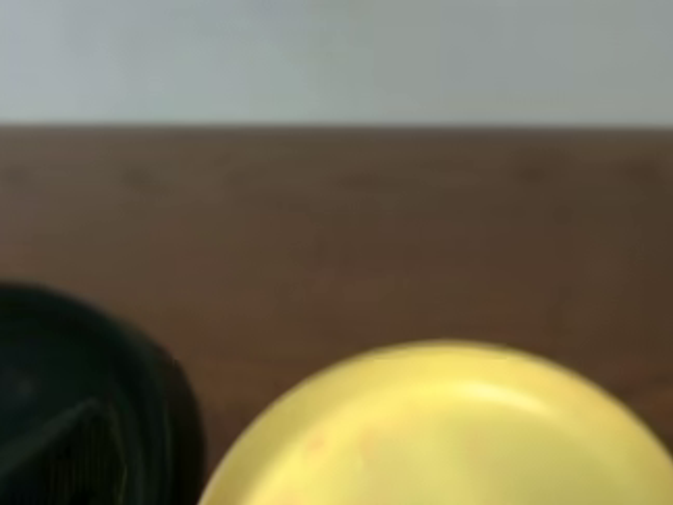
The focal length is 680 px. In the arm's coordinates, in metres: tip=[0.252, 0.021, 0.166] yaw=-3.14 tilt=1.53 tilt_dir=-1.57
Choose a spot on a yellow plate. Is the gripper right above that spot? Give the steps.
Yellow plate: at (447, 460)
Where the gripper would land: below the picture
Offset right in the picture ≈ -0.002 m
Offset up in the picture ≈ 0.144 m
Picture right, in the arm's axes = (cos(yaw), sin(yaw)) = (cos(-3.14), sin(-3.14)) = (-1.000, -0.002)
Picture up, in the arm's axes = (-sin(yaw), cos(yaw)) = (0.002, -1.000)
Move = offset right × picture right + offset up × picture up = -0.002 × (-1.000, -0.002) + 0.144 × (0.002, -1.000) = (0.002, -0.144) m
Goal = tip + move = (0.252, 0.021) + (0.002, -0.144) = (0.254, -0.123) m
Distance to move = √(0.002² + (-0.144)²) = 0.144 m
Lined up (within 0.02 m)? 0.144 ≥ 0.02, so no
